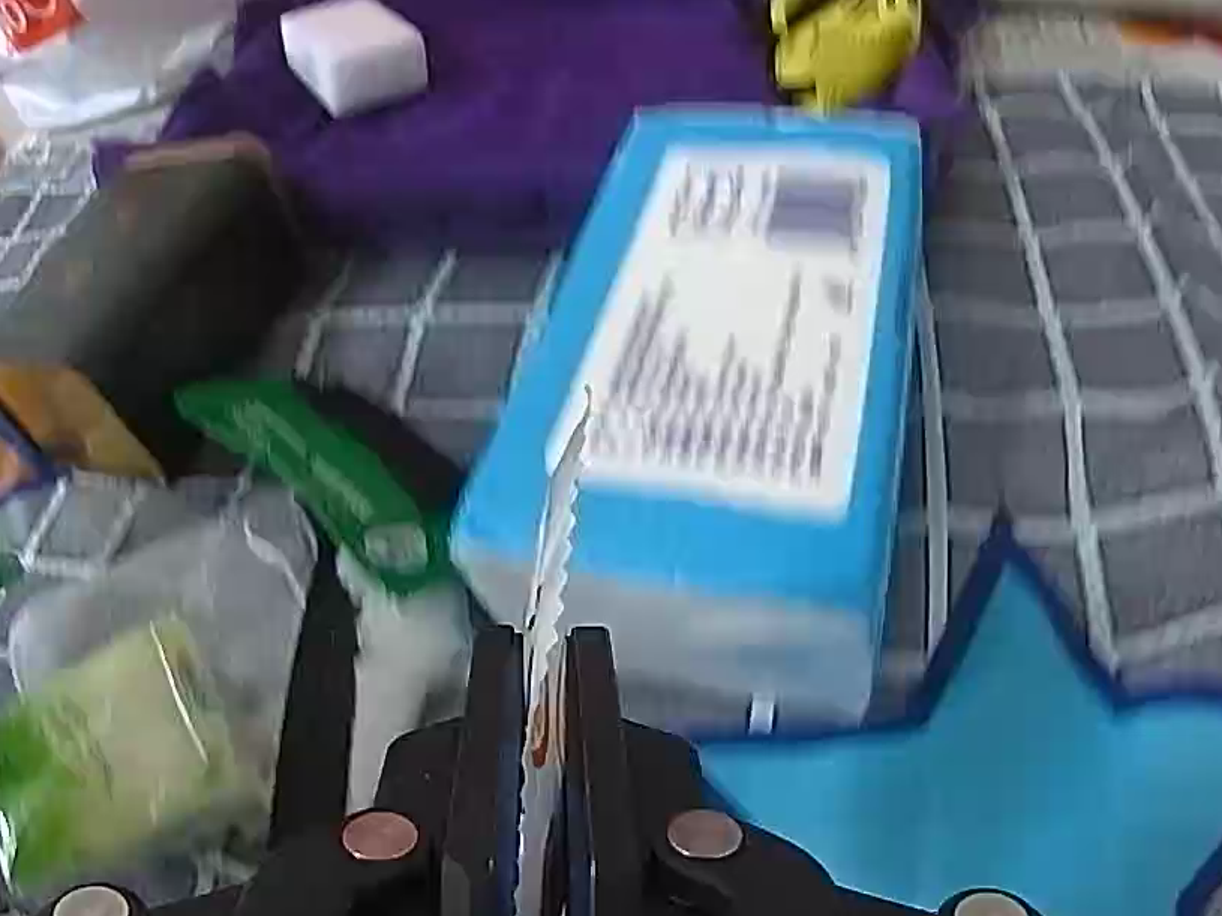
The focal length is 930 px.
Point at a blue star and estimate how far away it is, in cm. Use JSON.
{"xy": [1101, 801], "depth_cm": 16.4}
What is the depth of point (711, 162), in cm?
25.0
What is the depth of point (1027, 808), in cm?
17.0
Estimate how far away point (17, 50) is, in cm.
47.9
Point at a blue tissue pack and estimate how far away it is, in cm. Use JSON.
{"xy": [726, 335], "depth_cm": 20.8}
